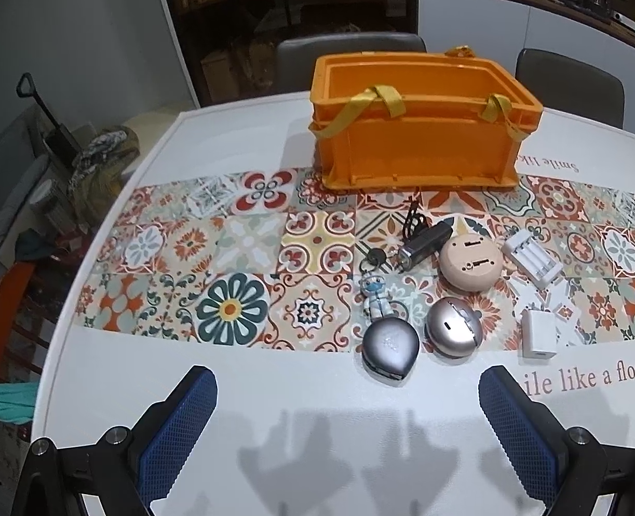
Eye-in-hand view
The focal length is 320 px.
Is the spot at (122,393) further away from the camera than the spot at (226,220)?
Answer:
Nope
Find the depth of the empty orange crate located at (424,133). Report lengths in cm. Round it.
Answer:
35 centimetres
What's the z-distance of the spot at (105,430) from the camera in cm? Round it.
Answer:
28 centimetres
What is the Euclidean distance between the empty orange crate located at (424,133) and the spot at (226,220) in cm? Round it.
Answer:
29 centimetres
i need the depth for the spot at (162,394)
Report lengths in cm. Round it.
Answer:
31 centimetres
Let me know the depth of the spot at (399,256). Report lengths in cm. Round it.
Answer:
35 centimetres
